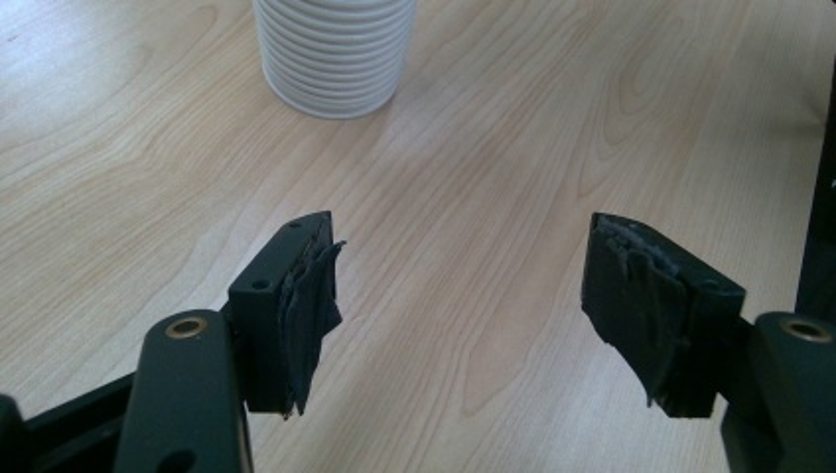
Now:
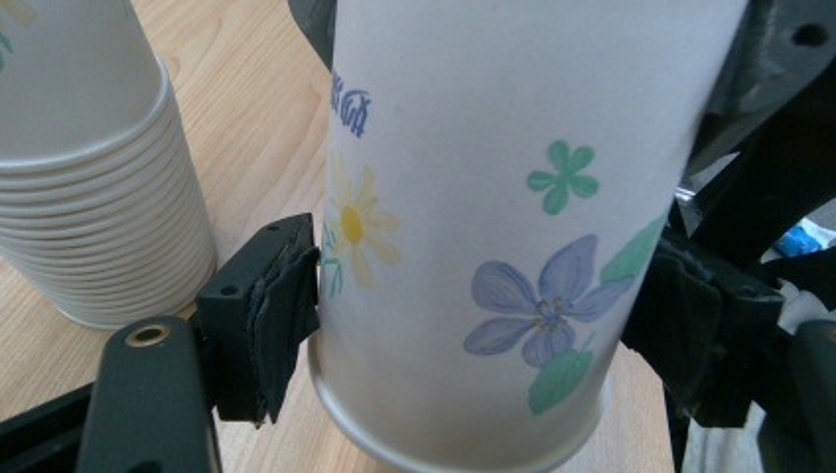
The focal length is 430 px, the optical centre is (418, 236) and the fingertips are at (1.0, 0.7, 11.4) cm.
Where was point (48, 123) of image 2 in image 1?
out of view
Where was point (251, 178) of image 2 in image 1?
[438, 22]
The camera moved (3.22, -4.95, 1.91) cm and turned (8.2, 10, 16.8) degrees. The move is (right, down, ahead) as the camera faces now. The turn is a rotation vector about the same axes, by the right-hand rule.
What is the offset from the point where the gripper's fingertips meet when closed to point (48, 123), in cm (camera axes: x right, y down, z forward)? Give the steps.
In image 1: out of view, so can't triangulate
Estimated depth ≈ 11.1 cm
Right of the camera ≈ -9.7 cm
Down from the camera ≈ -3.0 cm
Offset = (right, down, depth) − fingertips = (-9.7, -3.0, 11.1) − (1.0, 0.7, 11.4) = (-10.7, -3.7, -0.3) cm
Between the fingers? no
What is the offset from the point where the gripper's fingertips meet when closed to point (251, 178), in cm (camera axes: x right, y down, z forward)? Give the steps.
In image 1: (438, 22)
Lens distortion: small
Corrected for the turn = (438, 22) rotated by (-8.2, -10, -16.8) degrees = (313, 104)
Shift in y = 104 − 178 = -74 px
Pixels from centre = 104 − 236 = -132 px
Depth = (focal length × move down − pixels from centre × move ahead) / shift = (430 × (-4.95) − (-132) × 1.91) / (-74) = (-2128.5 − (-252.12)) / (-74) = -1876.38 / (-74) = 25.4 cm
Right of the camera = (x − centre x) × depth / focal length = (251 − 418) × 25.4 / 430 = -9.9 cm
Down from the camera = (y − centre y) × depth / focal length = (178 − 236) × 25.4 / 430 = -3.4 cm
Offset = (right, down, depth) − fingertips = (-9.9, -3.4, 25.4) − (1.0, 0.7, 11.4) = (-10.9, -4.1, 14.0) cm
Between the fingers? no
